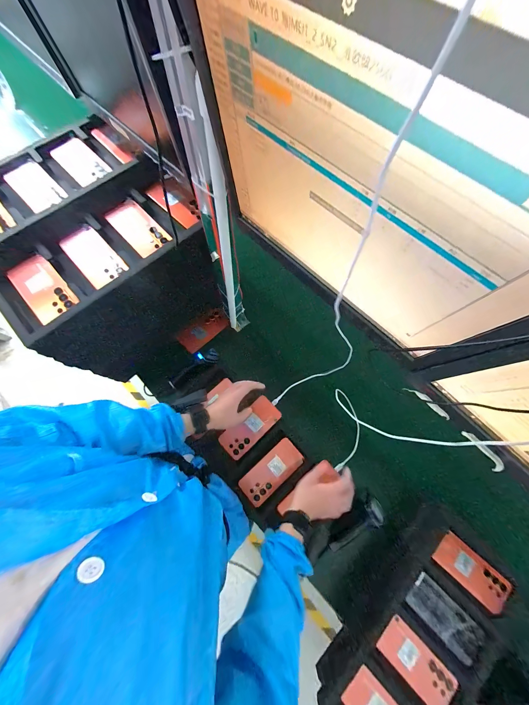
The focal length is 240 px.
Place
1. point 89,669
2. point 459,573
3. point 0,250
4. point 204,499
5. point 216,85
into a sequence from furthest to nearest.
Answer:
point 459,573, point 0,250, point 204,499, point 216,85, point 89,669

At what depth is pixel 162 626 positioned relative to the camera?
210 mm

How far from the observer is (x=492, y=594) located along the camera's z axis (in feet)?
1.84

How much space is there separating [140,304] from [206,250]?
0.20 metres

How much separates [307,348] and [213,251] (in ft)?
1.18

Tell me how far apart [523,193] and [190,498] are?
0.47 metres

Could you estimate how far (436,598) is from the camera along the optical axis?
542 millimetres

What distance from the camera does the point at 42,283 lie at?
48.9 cm

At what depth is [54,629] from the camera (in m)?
0.16

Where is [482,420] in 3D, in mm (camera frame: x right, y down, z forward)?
(265, 82, 285)

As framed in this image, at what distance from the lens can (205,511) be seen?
1.237ft

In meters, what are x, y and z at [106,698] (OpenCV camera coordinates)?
(-0.104, 0.226, 0.154)

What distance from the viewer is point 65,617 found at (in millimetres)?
170

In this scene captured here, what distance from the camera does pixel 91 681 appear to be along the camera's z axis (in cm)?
15.5

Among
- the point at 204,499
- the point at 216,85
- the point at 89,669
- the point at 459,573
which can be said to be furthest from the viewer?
the point at 459,573

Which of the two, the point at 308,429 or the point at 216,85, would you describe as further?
the point at 308,429

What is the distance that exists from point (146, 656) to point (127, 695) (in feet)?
0.08

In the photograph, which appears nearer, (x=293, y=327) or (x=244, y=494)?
(x=244, y=494)

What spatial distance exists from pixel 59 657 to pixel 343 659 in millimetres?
708

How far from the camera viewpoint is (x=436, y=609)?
1.749 ft

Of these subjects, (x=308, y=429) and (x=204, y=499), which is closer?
(x=204, y=499)

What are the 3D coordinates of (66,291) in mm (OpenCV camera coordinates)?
(-412, -128, 490)
